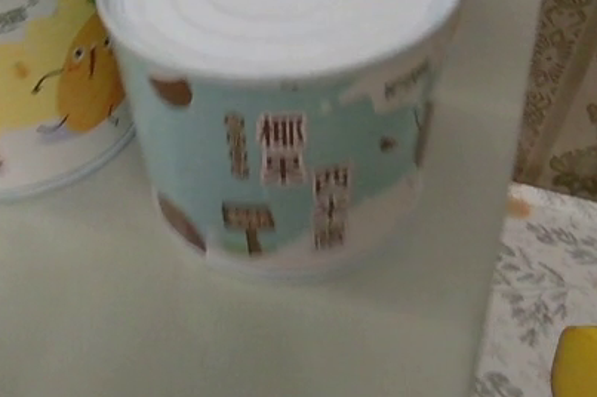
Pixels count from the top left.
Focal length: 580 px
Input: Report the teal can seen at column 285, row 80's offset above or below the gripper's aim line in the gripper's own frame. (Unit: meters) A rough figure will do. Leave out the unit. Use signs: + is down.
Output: -0.04
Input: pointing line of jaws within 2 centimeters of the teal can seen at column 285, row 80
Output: No
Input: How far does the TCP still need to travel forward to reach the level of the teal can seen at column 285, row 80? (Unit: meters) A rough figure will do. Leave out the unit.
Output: 0.02
